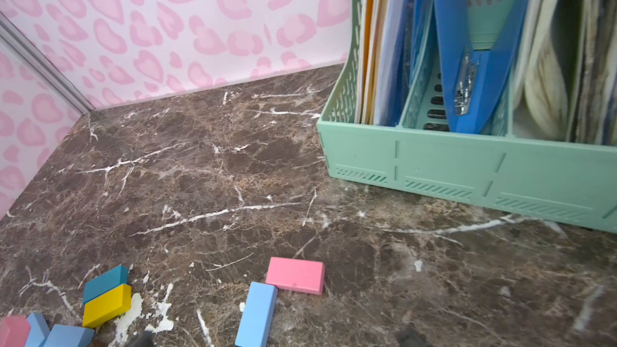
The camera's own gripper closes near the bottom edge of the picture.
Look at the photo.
* **side shift to align with the pink block located at 295,275 (mm):** right 20
* **the yellow wooden brick located at 109,305 offset left or right of the gripper (mm):** left 216
* **the light blue block located at 38,326 left/right of gripper:** left
* **TCP to the yellow wooden brick located at 109,305 along tool axis (mm):** 185
* **the light blue block located at 38,326 along-axis offset from the jaw tips (mm):** 188
